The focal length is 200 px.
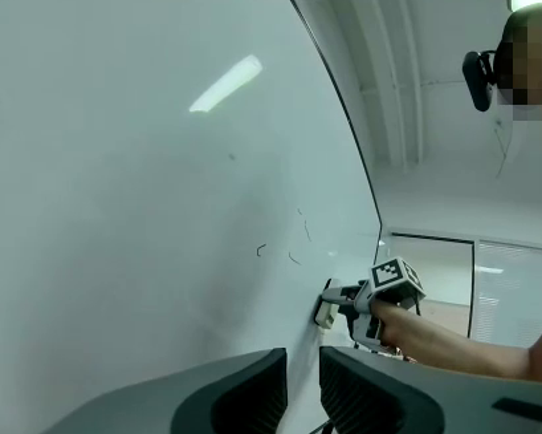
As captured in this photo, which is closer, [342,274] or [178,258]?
[178,258]

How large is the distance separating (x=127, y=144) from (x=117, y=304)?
13.4 centimetres

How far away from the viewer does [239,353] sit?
0.23 m

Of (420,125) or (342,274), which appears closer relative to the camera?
(342,274)

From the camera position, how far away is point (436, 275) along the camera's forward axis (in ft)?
5.71

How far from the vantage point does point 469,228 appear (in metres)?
1.55

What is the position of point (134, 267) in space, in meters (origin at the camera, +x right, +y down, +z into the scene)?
(-0.119, 0.039, 0.155)

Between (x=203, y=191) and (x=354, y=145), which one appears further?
(x=354, y=145)

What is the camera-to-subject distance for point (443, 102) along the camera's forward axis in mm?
1587

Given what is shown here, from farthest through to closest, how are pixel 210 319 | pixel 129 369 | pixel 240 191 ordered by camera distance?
pixel 240 191 → pixel 210 319 → pixel 129 369

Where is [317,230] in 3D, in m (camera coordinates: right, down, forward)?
(0.093, 0.025, 0.393)

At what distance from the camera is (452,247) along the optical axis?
1.64 meters

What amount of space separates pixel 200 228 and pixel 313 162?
0.26 metres

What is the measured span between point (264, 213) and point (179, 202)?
120mm

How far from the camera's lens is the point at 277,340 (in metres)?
0.29

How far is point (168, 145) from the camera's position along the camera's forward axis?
0.18m

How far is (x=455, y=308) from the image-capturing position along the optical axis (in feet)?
4.68

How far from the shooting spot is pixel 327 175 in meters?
0.43

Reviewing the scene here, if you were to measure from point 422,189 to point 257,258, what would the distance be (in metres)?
2.62

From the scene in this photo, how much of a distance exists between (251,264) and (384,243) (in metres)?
1.98

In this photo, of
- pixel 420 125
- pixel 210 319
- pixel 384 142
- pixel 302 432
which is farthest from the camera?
pixel 384 142

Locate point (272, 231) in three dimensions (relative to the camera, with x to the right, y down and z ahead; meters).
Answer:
(0.002, 0.021, 0.292)

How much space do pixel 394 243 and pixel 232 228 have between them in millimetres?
2463
